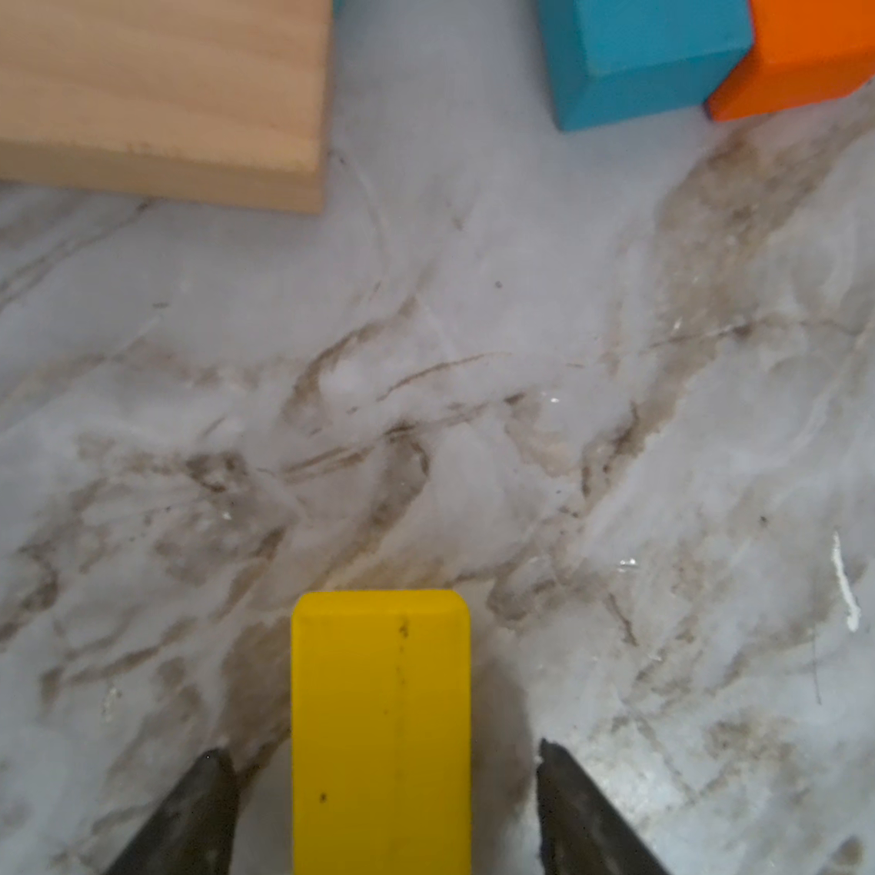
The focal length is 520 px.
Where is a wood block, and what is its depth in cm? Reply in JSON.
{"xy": [637, 55], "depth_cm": 8.5}
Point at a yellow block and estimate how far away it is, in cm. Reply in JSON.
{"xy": [381, 648], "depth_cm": 7.9}
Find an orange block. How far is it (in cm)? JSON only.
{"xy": [822, 43], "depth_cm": 8.7}
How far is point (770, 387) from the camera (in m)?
0.10
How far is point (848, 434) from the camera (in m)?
0.10
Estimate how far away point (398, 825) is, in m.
0.08
